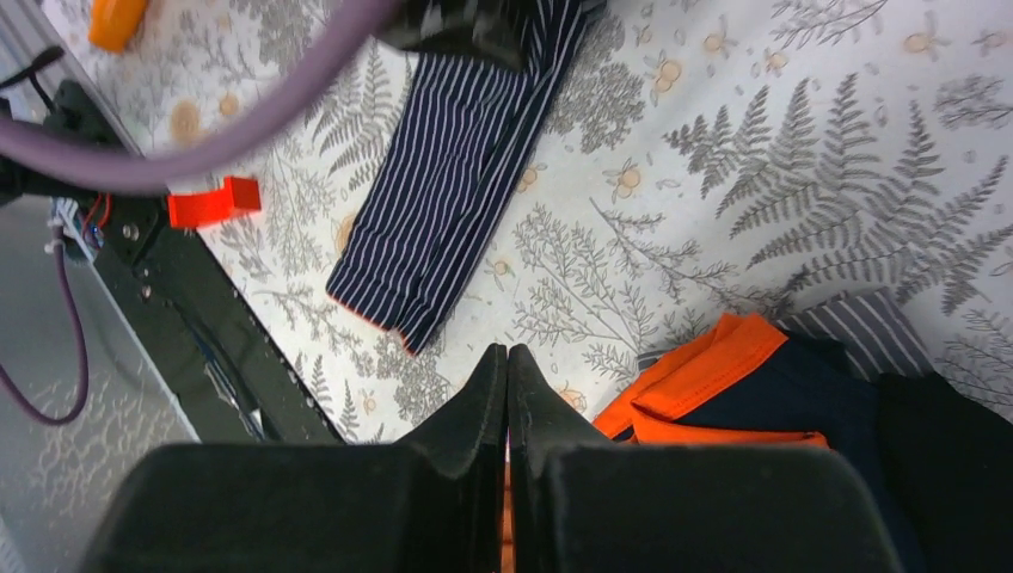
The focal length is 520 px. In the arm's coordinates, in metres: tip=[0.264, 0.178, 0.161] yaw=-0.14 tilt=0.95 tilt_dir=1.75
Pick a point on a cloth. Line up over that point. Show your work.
Cloth: at (944, 436)
Where the gripper would land: (623, 324)
Error right in the picture ≈ 0.137 m
Error up in the picture ≈ -0.040 m
Picture right, in the arm's axes = (cos(yaw), sin(yaw)) = (cos(-0.14), sin(-0.14)) = (0.990, -0.140)
Picture up, in the arm's axes = (-sin(yaw), cos(yaw)) = (0.140, 0.990)
Move = error right × picture right + error up × picture up = 0.137 × (0.990, -0.140) + (-0.040) × (0.140, 0.990) = (0.130, -0.059) m
Target = tip + move = (0.264, 0.178) + (0.130, -0.059) = (0.394, 0.119) m
Length of the move = √(0.130² + (-0.059)²) = 0.143 m
Lined up already (within 0.02 m)? 0.143 ≥ 0.02, so no
